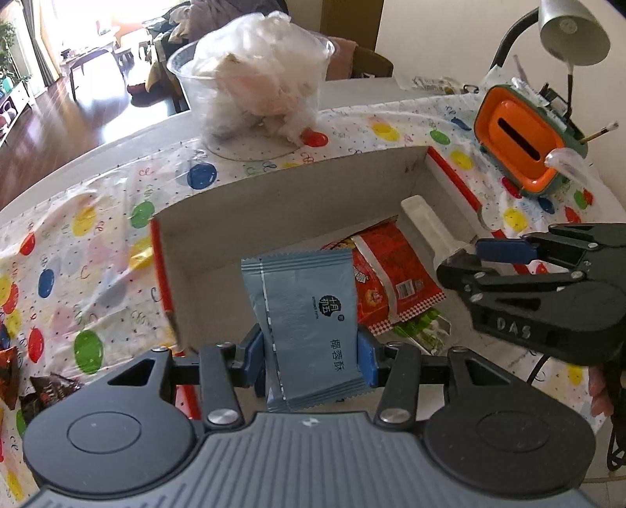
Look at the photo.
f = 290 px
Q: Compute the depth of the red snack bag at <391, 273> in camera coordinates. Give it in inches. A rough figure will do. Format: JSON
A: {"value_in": 10}
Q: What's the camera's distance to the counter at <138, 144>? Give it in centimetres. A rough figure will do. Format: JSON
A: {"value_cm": 42}
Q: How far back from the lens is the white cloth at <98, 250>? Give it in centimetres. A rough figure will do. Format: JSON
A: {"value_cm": 31}
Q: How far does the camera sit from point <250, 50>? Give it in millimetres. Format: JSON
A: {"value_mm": 264}
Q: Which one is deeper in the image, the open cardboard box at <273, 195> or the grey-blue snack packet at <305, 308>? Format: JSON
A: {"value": "open cardboard box"}
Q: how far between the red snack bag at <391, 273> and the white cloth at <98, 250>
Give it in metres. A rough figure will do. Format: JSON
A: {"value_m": 0.36}
